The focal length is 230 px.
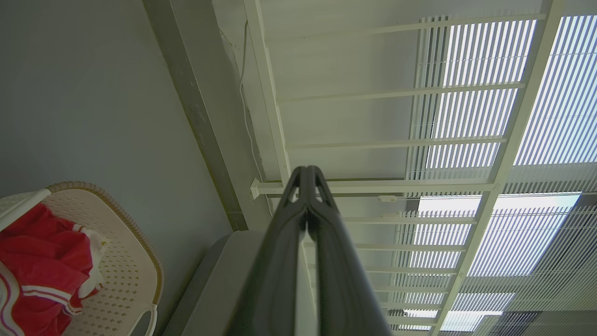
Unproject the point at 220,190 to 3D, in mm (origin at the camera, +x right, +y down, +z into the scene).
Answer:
(-280, 111, 835)

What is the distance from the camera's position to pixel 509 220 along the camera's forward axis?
1.007 metres

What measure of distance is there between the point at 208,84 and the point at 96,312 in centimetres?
58.9

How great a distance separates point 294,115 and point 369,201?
568 mm

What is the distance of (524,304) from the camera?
1280 millimetres

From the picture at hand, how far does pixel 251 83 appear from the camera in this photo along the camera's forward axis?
0.920m

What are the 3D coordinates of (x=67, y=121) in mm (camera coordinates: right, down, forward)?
(-399, -68, 378)

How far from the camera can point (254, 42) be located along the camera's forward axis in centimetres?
67.1

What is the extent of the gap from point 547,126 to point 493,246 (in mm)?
625

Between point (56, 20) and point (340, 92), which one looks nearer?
point (56, 20)

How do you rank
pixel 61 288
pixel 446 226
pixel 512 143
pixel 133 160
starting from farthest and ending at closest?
1. pixel 446 226
2. pixel 512 143
3. pixel 133 160
4. pixel 61 288

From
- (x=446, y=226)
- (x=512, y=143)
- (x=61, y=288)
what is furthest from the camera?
(x=446, y=226)

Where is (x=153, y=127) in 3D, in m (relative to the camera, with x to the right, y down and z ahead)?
(-0.360, -0.082, 0.566)

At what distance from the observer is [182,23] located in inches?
22.51

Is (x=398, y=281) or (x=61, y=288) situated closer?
(x=61, y=288)

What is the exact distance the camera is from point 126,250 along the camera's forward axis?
1.254 ft

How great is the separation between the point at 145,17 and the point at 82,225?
49.4 cm

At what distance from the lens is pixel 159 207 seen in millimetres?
575

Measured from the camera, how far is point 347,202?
1180mm

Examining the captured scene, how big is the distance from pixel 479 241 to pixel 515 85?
631mm

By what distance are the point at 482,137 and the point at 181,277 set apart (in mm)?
1059

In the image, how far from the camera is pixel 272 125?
2.629 ft

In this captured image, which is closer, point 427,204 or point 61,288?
point 61,288
